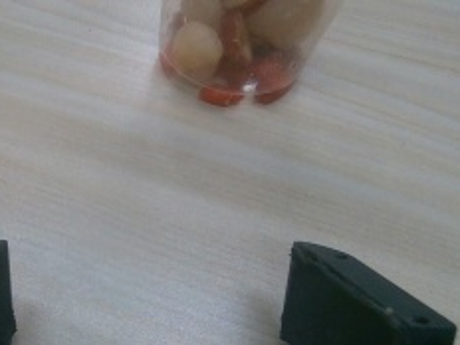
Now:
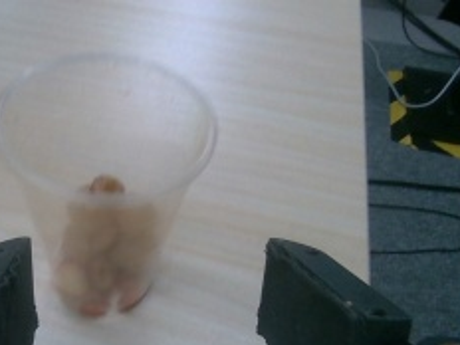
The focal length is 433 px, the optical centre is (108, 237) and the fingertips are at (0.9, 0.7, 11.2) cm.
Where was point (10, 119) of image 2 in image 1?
out of view
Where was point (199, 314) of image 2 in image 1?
[369, 115]
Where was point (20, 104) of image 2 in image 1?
out of view
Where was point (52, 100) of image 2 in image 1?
out of view
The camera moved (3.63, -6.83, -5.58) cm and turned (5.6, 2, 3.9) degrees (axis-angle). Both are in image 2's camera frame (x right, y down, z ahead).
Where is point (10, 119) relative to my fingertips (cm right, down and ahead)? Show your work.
Match in image 1: out of view, so can't triangulate
Depth by eye ≈ 15.1 cm
Right of the camera = (x - centre x) · depth / focal length = (10 - 108) · 15.1 / 433 = -3.4 cm
Down from the camera = (y - centre y) · depth / focal length = (119 - 237) · 15.1 / 433 = -4.1 cm
Offset = (right, down, depth) - fingertips = (-3.4, -4.1, 15.1) - (0.9, 0.7, 11.2) = (-4.3, -4.8, 3.9) cm
Between the fingers? no
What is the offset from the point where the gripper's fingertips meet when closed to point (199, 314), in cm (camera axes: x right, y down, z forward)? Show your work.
Match in image 1: (369, 115)
Lens distortion: small
With the camera's turn undone = (369, 115) rotated by (-5.6, -2, -3.9) degrees = (336, 145)
Shift in y = 145 - 314 = -169 px
Pixels from centre = 145 - 237 = -92 px
Depth = (focal length · move down - pixels from centre · move ahead) / shift = (433 · (-6.83) - (-92) · (-5.58)) / (-169) = (-2957.39 - 513.36) / (-169) = -3470.75 / (-169) = 20.5 cm
Right of the camera = (x - centre x) · depth / focal length = (199 - 108) · 20.5 / 433 = 4.3 cm
Down from the camera = (y - centre y) · depth / focal length = (314 - 237) · 20.5 / 433 = 3.6 cm
Offset = (right, down, depth) - fingertips = (4.3, 3.6, 20.5) - (0.9, 0.7, 11.2) = (3.4, 2.9, 9.3) cm
Between the fingers? no
